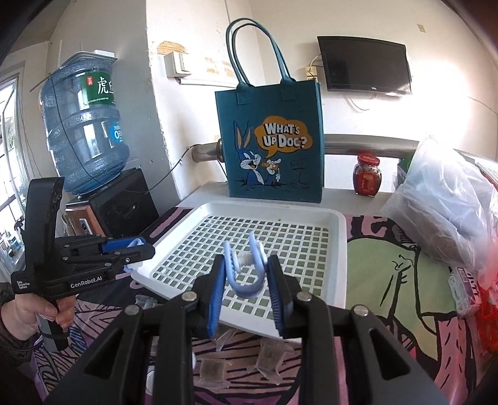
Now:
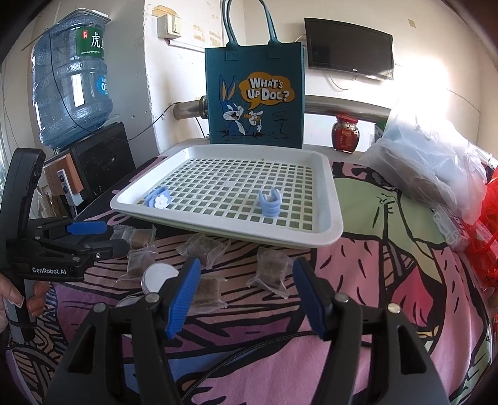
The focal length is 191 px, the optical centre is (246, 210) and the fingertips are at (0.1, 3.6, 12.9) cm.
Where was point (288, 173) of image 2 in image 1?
[304, 235]
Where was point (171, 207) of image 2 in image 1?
[188, 281]
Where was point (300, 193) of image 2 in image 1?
[314, 261]
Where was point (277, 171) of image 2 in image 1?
[293, 234]
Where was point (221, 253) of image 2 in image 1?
[230, 336]
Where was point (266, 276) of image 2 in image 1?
[264, 365]
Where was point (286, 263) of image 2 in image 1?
[284, 352]
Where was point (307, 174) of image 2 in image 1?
[323, 237]
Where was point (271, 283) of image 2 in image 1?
[268, 370]
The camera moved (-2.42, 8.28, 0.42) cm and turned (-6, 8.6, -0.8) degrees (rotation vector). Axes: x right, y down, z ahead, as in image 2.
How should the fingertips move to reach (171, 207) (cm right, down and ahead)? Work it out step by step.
In image 1: (188, 281)
Lens distortion: too large to triangulate
Depth by eye ≈ 25.8 cm
Right of the camera ≈ -10.6 cm
Down from the camera ≈ -0.4 cm
From the fingertips = (right, down, depth) - fingertips = (-10.6, -0.4, 25.8) - (0.1, 3.6, 12.9) = (-10.7, -4.0, 12.9) cm
Between the fingers? no
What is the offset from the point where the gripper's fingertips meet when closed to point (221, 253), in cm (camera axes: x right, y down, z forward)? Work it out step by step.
In image 1: (230, 336)
Lens distortion: too large to triangulate
Depth by eye ≈ 18.7 cm
Right of the camera = (x - centre x) · depth / focal length = (221 - 246) · 18.7 / 191 = -2.4 cm
Down from the camera = (y - centre y) · depth / focal length = (253 - 210) · 18.7 / 191 = 4.2 cm
From the fingertips = (right, down, depth) - fingertips = (-2.4, 4.2, 18.7) - (0.1, 3.6, 12.9) = (-2.5, 0.6, 5.8) cm
Between the fingers? no
